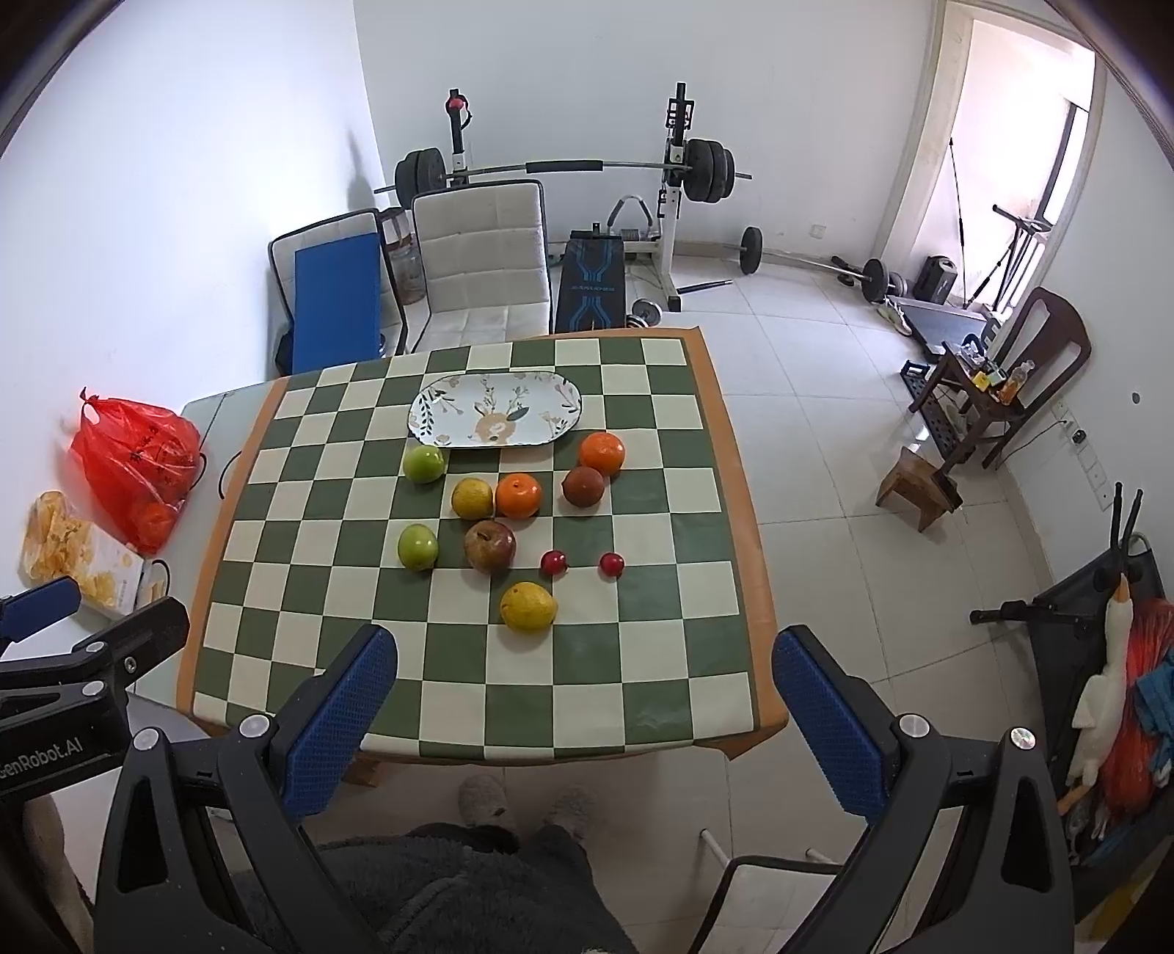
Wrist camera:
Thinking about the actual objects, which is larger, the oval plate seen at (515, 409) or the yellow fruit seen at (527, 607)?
The oval plate.
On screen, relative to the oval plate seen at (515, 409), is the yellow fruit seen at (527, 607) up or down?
Down.
